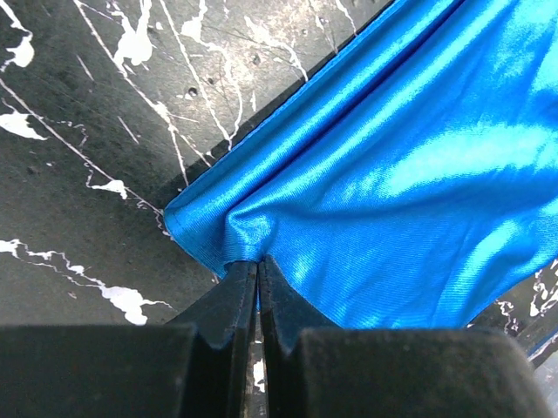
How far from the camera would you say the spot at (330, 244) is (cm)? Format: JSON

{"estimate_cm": 18.0}

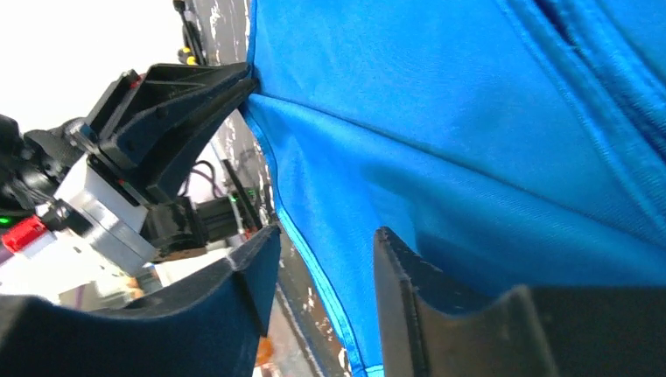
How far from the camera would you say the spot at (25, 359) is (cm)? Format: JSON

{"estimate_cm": 3.6}

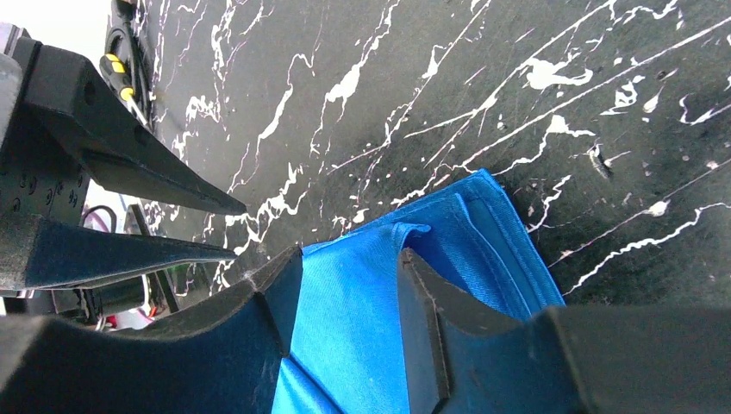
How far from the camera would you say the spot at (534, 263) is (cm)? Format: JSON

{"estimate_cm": 13.6}

